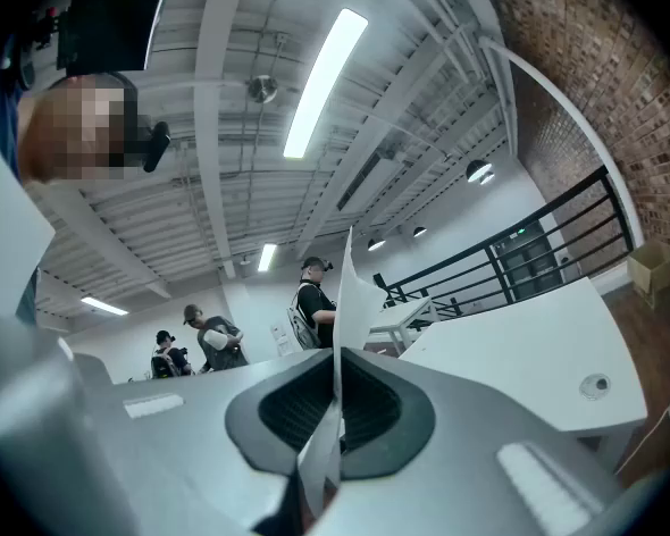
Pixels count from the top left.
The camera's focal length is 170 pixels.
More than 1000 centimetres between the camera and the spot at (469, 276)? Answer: no
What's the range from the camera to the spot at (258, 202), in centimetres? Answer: 227.4
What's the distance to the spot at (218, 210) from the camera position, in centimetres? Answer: 165.8
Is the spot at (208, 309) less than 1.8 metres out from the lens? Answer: no
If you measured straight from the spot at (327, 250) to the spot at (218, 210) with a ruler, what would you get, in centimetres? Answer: 343.3
